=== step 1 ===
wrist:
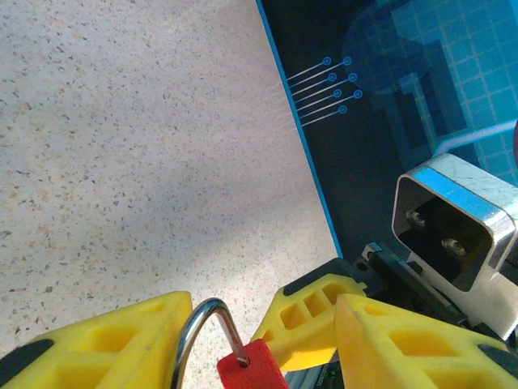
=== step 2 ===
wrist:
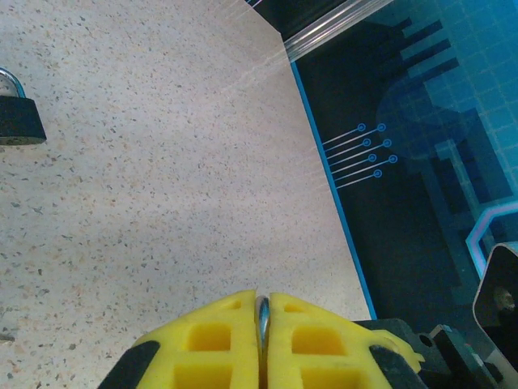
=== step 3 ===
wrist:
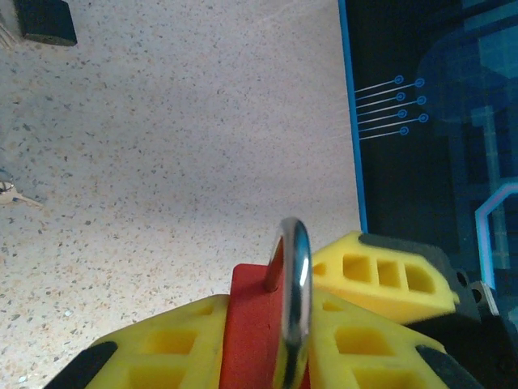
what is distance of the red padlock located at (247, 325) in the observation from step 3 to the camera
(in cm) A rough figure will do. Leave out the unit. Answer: 7
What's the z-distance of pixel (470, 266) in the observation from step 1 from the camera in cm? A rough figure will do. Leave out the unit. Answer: 12
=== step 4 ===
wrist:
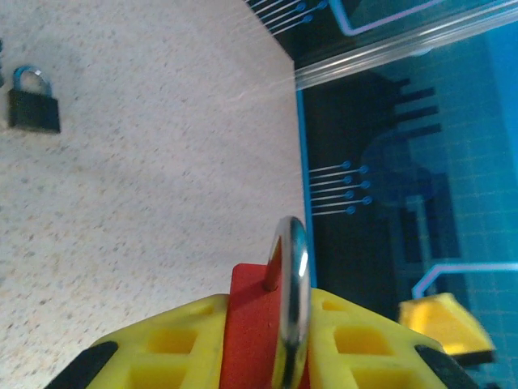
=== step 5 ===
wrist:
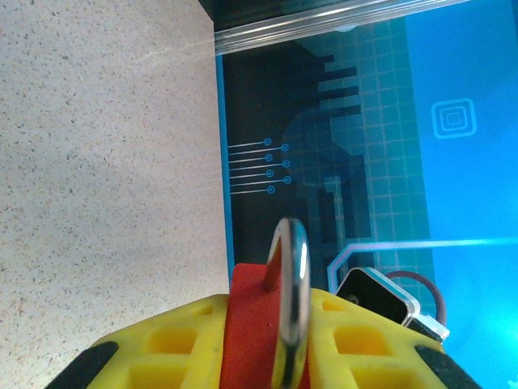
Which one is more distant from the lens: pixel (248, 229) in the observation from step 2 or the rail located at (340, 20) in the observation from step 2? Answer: rail located at (340, 20) in the observation from step 2
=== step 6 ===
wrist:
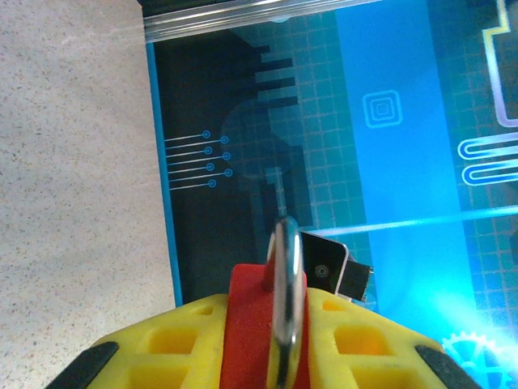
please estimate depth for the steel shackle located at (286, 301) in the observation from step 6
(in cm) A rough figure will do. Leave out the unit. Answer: 6
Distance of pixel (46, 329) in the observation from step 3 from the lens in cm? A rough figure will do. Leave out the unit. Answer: 20
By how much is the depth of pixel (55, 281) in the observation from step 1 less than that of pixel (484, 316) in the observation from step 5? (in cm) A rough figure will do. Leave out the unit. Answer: 41
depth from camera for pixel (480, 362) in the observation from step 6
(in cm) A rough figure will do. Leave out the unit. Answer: 63
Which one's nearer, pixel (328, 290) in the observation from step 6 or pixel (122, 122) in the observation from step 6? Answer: pixel (328, 290) in the observation from step 6
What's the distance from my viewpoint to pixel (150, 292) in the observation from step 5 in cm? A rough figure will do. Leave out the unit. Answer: 40
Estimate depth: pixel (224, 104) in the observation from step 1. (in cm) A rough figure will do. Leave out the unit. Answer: 41
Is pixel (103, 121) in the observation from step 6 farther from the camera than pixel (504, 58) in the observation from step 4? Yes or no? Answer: No.
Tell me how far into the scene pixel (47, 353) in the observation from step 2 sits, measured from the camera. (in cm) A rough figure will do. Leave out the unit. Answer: 17
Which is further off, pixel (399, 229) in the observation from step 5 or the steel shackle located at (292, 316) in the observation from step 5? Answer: pixel (399, 229) in the observation from step 5
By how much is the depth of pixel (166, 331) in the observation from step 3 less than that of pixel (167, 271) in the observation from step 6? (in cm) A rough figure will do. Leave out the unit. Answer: 53
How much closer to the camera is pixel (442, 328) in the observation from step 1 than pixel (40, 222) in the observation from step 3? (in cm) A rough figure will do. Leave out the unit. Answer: 14
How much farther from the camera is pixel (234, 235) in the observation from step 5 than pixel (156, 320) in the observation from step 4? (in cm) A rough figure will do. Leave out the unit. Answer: 66
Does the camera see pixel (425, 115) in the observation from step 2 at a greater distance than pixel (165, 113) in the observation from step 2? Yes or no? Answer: Yes.
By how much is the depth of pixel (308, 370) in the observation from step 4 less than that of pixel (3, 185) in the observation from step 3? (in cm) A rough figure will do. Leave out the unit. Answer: 13
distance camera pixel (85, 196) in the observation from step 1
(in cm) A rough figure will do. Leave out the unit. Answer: 20
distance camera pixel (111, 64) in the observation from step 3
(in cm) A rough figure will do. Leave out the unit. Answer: 25
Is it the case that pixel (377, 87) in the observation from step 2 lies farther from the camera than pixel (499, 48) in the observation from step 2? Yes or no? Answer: Yes.
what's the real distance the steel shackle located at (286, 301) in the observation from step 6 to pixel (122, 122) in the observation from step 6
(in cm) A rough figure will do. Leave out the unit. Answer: 52
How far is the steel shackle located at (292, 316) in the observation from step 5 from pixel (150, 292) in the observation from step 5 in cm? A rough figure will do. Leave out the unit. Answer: 38
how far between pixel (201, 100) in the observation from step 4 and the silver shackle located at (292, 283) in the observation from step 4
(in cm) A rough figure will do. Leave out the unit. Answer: 41
